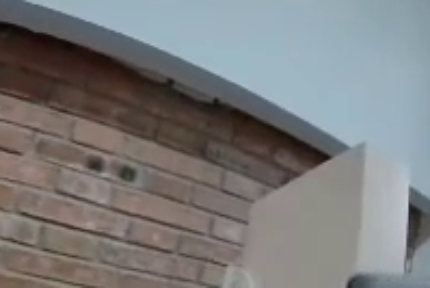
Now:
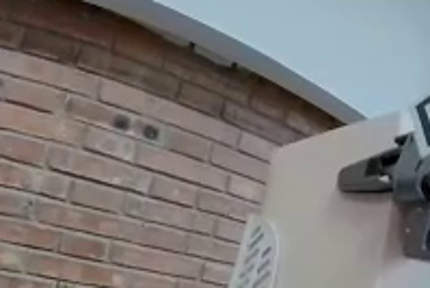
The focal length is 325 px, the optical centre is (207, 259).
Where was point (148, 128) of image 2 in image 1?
[124, 169]
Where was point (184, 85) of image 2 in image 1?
[163, 123]
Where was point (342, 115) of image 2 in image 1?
[331, 150]
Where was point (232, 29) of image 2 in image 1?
[210, 62]
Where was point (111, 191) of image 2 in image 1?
[85, 236]
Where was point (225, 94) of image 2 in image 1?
[207, 131]
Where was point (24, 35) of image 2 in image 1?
out of view
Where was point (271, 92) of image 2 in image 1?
[256, 128]
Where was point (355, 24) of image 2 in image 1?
[342, 55]
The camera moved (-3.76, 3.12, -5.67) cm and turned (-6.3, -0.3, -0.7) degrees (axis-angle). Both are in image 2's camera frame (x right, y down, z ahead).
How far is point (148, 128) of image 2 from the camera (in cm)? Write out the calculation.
Same point in image 1: (124, 169)
Lens distortion: too large to triangulate
Depth by eye ~ 71.5 cm
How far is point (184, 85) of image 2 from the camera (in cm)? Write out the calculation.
Same point in image 1: (163, 123)
Lens distortion: too large to triangulate
Depth by eye ~ 72.5 cm
